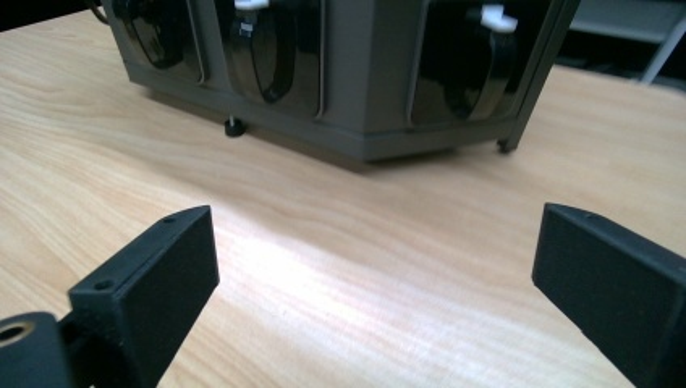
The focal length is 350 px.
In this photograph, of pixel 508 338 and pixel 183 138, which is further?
pixel 183 138

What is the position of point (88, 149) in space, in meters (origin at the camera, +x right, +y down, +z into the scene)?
(-0.188, -0.033, 0.258)

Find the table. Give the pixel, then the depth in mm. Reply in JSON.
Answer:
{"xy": [340, 267], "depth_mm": 181}

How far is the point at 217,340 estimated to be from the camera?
0.150 m

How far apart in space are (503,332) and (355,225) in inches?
3.66

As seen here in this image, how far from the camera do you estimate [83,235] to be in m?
0.195

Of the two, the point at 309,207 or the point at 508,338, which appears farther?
the point at 309,207

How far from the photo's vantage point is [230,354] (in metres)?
0.146

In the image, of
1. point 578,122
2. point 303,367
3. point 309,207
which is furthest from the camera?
point 578,122

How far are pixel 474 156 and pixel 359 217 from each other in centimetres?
10.8

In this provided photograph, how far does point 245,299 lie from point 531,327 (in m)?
0.132

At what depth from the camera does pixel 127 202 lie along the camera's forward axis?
21.7 cm

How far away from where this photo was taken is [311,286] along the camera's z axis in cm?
17.1

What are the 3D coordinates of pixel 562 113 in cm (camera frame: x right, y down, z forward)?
(19.7, -7.2, 31.4)

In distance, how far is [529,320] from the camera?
162 millimetres

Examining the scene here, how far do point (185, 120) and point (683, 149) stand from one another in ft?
1.320

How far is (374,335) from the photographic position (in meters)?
0.153

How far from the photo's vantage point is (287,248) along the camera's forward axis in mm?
189
